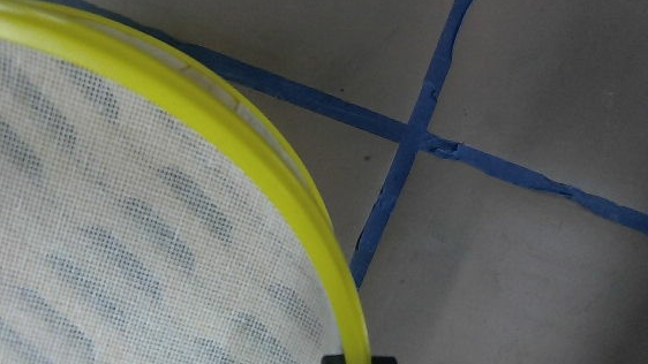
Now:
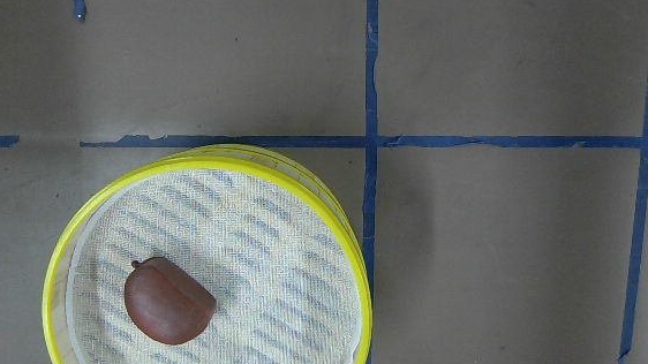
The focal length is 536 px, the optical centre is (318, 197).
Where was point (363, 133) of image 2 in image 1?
[406, 118]
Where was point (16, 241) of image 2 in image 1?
out of view
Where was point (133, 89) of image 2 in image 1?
out of view
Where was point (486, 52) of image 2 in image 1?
[634, 61]
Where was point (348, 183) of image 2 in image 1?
[350, 192]
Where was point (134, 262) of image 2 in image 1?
out of view
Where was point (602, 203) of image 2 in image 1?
out of view
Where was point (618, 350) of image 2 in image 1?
out of view
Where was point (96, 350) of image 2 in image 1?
out of view
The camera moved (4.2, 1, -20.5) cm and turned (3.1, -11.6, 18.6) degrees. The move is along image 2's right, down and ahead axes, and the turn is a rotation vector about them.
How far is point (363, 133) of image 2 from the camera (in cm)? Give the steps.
Same point in image 1: (406, 118)
Lens distortion: small
Corrected for the turn = (406, 118) rotated by (-3.1, 11.6, -18.6) degrees = (493, 101)
Disparity in x = 493 - 363 = 130 px
Pixels from centre = 493 - 318 = 175 px
Depth = (focal length × move right - pixels from centre × move ahead) / disparity = (536 × 4.2 - 175 × (-20.5)) / 130 = (2251.2 - (-3587.5)) / 130 = 5838.7 / 130 = 44.9 cm
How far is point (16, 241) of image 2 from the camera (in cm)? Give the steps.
Same point in image 1: out of view, so can't triangulate
Depth ≈ 47.0 cm
